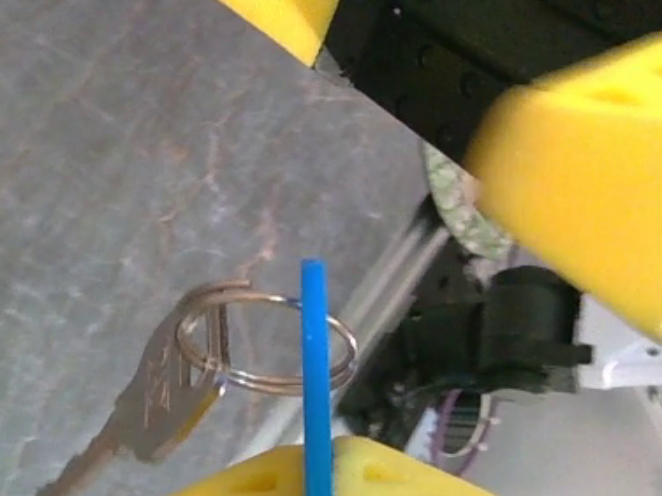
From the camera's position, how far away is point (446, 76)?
0.577ft

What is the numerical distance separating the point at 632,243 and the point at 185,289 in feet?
1.193

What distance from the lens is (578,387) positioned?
446mm

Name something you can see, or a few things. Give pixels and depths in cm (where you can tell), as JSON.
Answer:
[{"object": "small pale silvery metal key", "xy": [147, 412]}, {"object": "thin flat blue tag", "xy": [310, 394], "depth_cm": 6.6}, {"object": "thin round wire keyring", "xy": [257, 338]}]

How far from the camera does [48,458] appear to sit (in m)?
0.355

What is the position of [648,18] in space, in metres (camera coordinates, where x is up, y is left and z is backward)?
(0.047, -0.065, -0.140)

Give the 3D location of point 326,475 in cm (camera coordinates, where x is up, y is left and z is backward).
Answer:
(-2.2, 0.0, -6.7)

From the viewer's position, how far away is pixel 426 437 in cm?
56.2

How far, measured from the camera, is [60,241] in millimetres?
373

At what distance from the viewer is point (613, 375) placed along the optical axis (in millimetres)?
435

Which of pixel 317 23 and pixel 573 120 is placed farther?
pixel 317 23

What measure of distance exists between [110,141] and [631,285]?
362 millimetres

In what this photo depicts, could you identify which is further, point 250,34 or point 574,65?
point 250,34

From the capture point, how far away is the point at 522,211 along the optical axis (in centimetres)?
8.3

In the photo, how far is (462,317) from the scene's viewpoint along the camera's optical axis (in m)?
0.508

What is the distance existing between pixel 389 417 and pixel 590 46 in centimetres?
41.5

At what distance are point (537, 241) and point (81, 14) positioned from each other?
38.2 centimetres

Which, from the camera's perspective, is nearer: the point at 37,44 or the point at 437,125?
the point at 437,125
